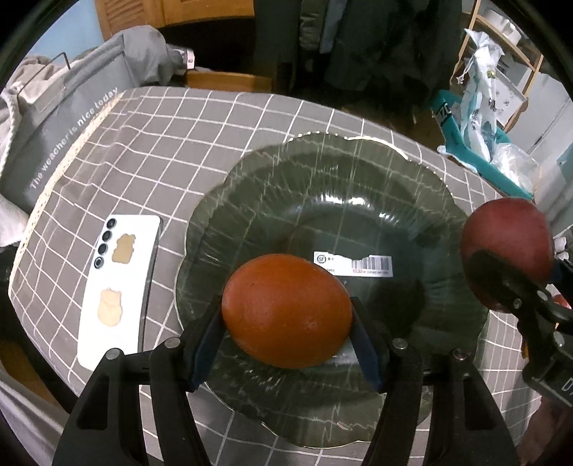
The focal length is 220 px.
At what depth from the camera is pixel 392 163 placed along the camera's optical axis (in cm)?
18.1

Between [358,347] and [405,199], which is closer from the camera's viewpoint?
[358,347]

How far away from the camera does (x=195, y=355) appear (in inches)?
2.63

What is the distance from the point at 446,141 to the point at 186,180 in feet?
1.649

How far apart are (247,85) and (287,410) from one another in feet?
2.469

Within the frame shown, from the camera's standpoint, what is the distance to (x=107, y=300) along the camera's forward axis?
0.467ft

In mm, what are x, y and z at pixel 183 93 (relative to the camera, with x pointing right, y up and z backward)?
(-142, 208, -233)

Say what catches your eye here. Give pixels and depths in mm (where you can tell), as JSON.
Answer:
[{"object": "dark green glass plate", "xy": [358, 186]}, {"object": "barcode sticker", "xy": [352, 263], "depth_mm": 185}, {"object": "grey bag", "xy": [57, 136]}, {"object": "white phone", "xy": [116, 286], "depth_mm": 150}, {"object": "grey checked tablecloth", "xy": [179, 143], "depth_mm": 223}]

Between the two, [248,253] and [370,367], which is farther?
[248,253]

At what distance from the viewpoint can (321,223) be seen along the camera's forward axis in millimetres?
199

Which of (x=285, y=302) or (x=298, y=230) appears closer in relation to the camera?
(x=285, y=302)

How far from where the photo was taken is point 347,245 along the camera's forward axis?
0.191 m

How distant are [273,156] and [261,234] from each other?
8.1 centimetres

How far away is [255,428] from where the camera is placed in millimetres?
119

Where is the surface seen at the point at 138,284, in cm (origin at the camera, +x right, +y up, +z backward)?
(-12.5, -3.6, -15.6)

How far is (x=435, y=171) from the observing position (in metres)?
0.216

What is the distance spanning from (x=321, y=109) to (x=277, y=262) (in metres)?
0.228

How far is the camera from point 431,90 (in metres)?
0.343
